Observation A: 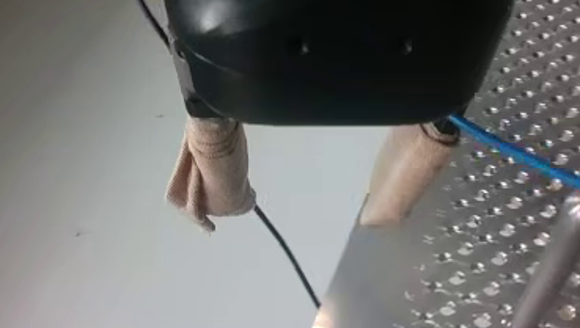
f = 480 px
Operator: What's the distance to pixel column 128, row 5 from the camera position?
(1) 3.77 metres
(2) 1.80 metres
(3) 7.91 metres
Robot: 2
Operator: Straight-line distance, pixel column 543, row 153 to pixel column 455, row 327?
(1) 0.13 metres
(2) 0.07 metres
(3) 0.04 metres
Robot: 1
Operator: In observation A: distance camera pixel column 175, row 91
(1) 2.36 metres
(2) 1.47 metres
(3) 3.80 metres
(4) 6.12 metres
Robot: 2
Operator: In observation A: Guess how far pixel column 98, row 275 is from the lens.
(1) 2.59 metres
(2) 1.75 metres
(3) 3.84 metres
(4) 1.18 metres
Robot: 4
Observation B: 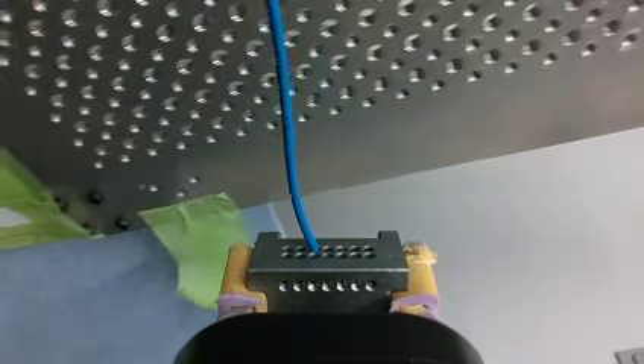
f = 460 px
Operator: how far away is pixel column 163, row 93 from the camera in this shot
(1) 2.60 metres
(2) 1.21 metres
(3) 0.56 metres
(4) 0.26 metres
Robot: 4
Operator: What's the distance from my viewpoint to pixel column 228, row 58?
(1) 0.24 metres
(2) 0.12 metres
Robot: 1
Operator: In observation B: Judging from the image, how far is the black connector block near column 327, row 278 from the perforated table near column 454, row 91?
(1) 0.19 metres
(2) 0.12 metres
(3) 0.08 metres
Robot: 1
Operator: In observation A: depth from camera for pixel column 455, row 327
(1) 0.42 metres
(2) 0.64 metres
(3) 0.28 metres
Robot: 3
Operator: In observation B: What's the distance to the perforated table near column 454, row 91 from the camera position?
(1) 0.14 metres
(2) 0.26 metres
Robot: 2
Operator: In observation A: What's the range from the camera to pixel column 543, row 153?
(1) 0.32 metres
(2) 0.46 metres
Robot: 1
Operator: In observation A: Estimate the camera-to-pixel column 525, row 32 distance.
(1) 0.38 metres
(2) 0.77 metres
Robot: 1
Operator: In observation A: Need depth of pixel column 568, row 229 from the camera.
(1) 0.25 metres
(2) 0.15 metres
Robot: 2
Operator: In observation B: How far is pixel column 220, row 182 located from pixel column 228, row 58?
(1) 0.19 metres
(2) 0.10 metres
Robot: 2
